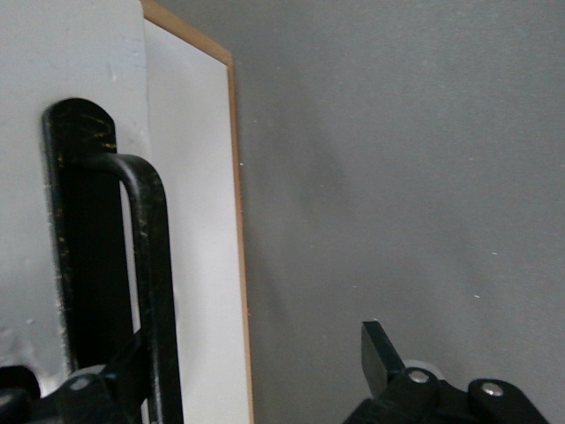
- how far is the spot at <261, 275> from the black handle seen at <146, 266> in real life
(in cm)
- 17.7 centimeters
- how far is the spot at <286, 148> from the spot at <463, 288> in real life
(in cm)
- 16.3 centimeters
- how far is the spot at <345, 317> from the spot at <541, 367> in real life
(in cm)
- 13.2 centimeters
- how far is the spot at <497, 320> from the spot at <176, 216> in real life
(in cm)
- 22.2 centimeters
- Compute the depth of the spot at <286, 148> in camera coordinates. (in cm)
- 26.7 centimeters
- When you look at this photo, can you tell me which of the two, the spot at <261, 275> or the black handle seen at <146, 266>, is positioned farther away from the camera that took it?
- The spot at <261, 275>
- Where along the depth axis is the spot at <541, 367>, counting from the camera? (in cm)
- 22.6 centimeters
